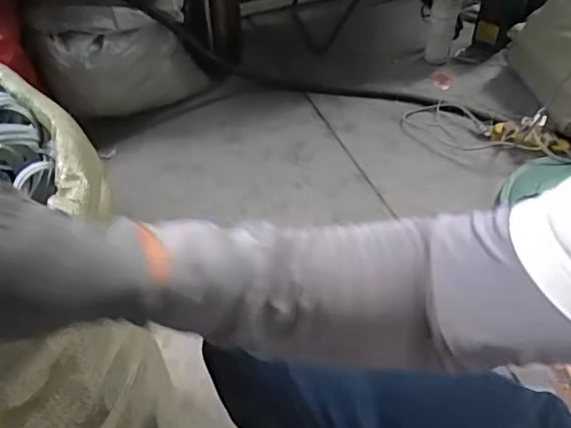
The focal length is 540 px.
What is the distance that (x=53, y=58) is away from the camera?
1406mm

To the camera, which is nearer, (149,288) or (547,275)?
(149,288)

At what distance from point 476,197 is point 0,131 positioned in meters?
1.174

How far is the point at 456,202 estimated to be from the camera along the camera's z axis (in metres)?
1.376

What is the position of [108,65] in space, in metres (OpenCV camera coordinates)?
(-0.469, -0.395, 1.389)

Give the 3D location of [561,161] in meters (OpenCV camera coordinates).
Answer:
(0.620, -0.122, 1.292)

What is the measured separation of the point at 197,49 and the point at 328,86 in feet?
1.413

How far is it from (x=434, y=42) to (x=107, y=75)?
93.0 centimetres

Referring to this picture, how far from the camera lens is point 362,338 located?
0.355 metres

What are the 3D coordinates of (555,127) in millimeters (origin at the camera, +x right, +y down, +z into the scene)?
(600, -195, 1275)

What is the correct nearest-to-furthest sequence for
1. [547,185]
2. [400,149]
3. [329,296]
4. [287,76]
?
[329,296], [547,185], [400,149], [287,76]

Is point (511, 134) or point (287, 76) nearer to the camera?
point (511, 134)

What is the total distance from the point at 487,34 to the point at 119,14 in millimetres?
1055

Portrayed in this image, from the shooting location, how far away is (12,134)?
0.432 m

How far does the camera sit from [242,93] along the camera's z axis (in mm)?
1589

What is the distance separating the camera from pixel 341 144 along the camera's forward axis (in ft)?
4.704

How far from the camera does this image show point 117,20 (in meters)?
1.286

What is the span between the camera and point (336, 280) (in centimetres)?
35.5

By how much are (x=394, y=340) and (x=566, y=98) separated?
107.4 centimetres

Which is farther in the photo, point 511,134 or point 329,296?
point 511,134

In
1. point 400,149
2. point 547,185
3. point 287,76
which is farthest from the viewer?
point 287,76

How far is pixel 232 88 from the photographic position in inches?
62.69

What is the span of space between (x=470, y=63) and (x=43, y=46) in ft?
3.946
